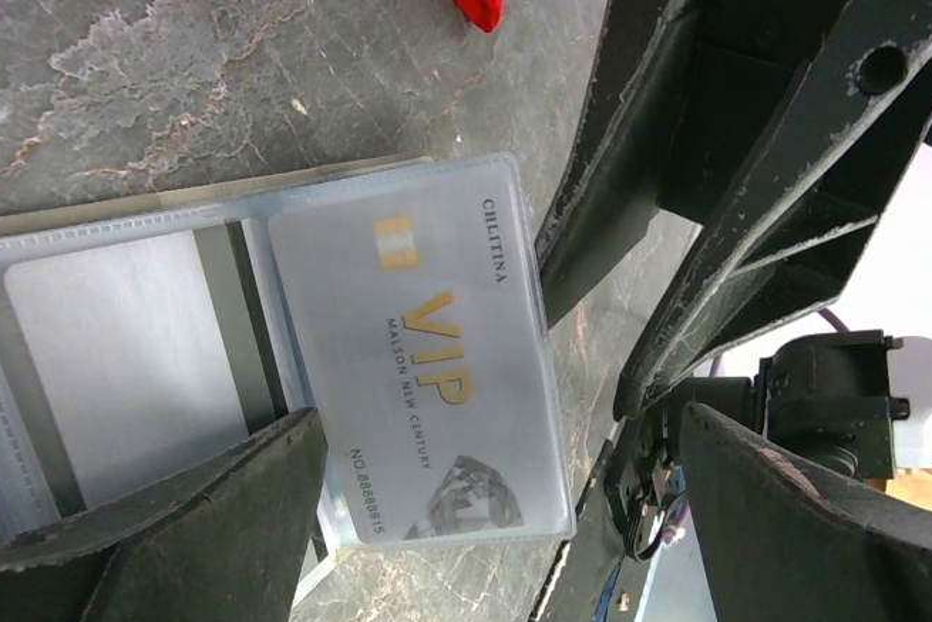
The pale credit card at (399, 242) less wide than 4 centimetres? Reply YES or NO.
NO.
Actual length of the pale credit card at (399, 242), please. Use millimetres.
About 85 millimetres.
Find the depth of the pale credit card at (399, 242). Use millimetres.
About 127 millimetres.
